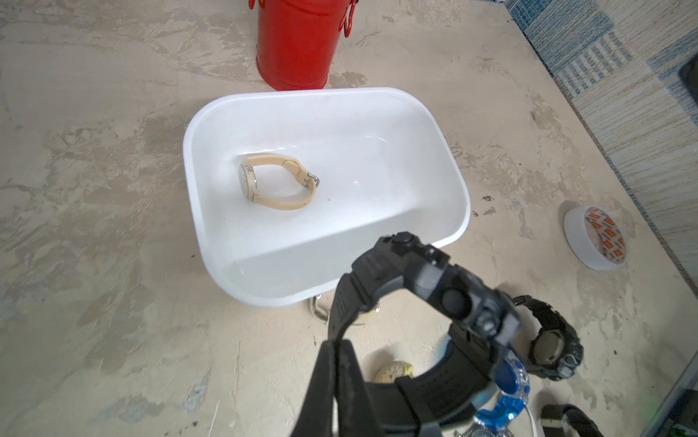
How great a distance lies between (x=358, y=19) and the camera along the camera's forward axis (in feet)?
1.261

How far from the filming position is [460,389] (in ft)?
0.346

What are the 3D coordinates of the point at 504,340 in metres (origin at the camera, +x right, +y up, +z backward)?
(0.067, -0.048, -0.098)

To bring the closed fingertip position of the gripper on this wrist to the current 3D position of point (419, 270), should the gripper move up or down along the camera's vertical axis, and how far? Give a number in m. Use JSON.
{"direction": "up", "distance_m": 0.030}

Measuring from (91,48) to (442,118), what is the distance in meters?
0.425

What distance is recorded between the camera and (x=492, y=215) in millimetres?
330

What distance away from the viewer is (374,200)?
279 millimetres

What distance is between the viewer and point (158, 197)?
0.717ft

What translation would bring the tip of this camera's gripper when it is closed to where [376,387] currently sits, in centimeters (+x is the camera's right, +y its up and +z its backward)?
(1.7, -2.1, -1.1)

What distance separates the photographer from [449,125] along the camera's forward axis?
1.201 ft

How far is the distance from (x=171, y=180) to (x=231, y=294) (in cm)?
13.7

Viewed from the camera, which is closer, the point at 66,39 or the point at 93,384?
the point at 93,384

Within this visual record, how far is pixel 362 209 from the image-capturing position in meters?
0.271

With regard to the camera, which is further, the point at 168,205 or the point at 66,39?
the point at 66,39

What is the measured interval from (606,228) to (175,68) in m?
0.619

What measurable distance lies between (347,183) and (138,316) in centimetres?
21.3

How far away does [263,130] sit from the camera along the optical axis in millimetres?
243

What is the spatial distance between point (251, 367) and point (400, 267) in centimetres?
16.9

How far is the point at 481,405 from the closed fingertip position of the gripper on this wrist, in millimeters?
66

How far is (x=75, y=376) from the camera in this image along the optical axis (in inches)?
6.55

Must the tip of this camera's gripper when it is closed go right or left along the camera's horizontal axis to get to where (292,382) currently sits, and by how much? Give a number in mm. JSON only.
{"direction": "left", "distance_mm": 37}

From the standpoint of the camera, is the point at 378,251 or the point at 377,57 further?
the point at 377,57

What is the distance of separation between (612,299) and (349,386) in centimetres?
48.2

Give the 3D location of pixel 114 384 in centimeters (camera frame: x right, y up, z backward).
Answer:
(-15.6, -11.3, -17.1)

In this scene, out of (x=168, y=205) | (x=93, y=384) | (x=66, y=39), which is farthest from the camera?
(x=66, y=39)

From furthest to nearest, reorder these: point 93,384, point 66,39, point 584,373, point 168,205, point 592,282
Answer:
point 592,282, point 584,373, point 66,39, point 168,205, point 93,384

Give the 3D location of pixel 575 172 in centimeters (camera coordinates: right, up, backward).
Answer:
(41.7, 6.4, -42.5)
